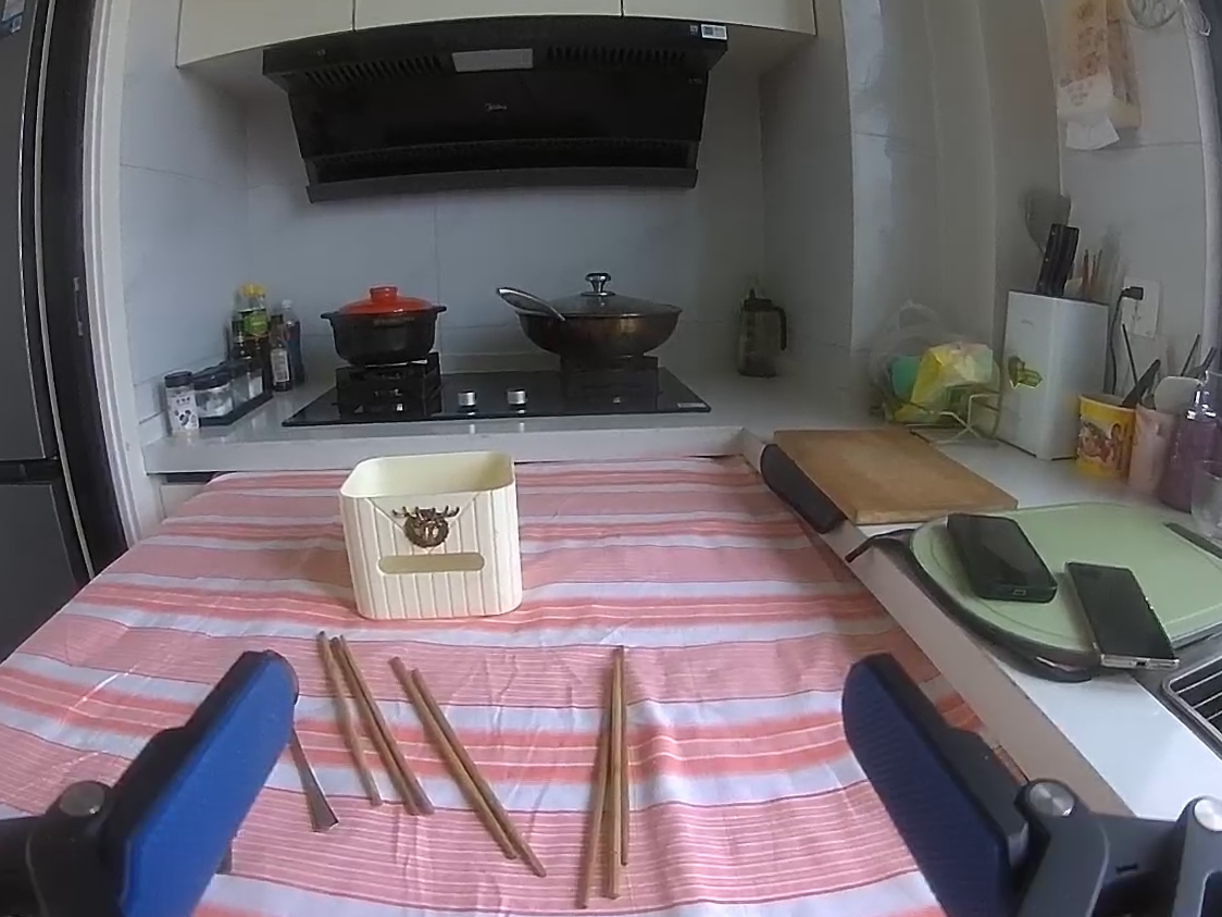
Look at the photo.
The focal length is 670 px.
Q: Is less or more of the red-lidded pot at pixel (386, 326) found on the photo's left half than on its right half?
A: more
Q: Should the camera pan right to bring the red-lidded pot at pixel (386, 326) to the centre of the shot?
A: no
